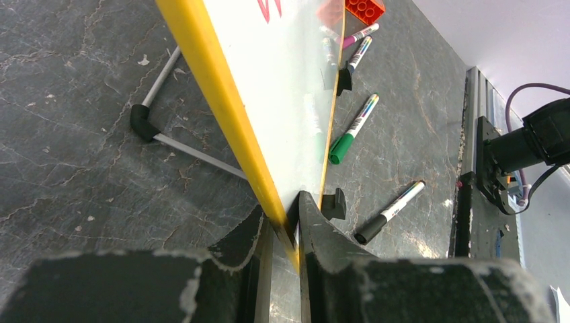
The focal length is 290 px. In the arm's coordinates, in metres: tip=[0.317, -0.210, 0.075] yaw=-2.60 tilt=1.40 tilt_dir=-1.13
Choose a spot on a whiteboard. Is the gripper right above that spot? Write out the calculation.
Whiteboard: pixel (269, 33)
Where the gripper would land: (285, 198)
Offset right in the image ≈ -0.045 m
Offset up in the image ≈ 0.017 m
Image right, in the arm's axes = (cos(yaw), sin(yaw)) = (cos(-2.60), sin(-2.60)) = (-0.857, -0.516)
Image up, in the arm's axes = (-sin(yaw), cos(yaw)) = (0.516, -0.857)
Move = offset right × image right + offset up × image up = -0.045 × (-0.857, -0.516) + 0.017 × (0.516, -0.857) = (0.047, 0.009) m
New position = tip + move = (0.317, -0.210) + (0.047, 0.009) = (0.364, -0.201) m
Distance to move = √(0.047² + 0.009²) = 0.048 m
Lined up (within 0.02 m)? 0.048 ≥ 0.02, so no
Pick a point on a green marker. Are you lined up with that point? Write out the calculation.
Green marker: pixel (339, 148)
Where the gripper would land: (285, 198)
Offset right in the image ≈ 0.093 m
Offset up in the image ≈ 0.091 m
Image right, in the arm's axes = (cos(yaw), sin(yaw)) = (cos(-2.60), sin(-2.60)) = (-0.857, -0.516)
Image up, in the arm's axes = (-sin(yaw), cos(yaw)) = (0.516, -0.857)
Move = offset right × image right + offset up × image up = 0.093 × (-0.857, -0.516) + 0.091 × (0.516, -0.857) = (-0.033, -0.126) m
New position = tip + move = (0.317, -0.210) + (-0.033, -0.126) = (0.284, -0.336) m
Distance to move = √((-0.033)² + (-0.126)²) = 0.130 m
Lined up (within 0.02 m)? 0.130 ≥ 0.02, so no
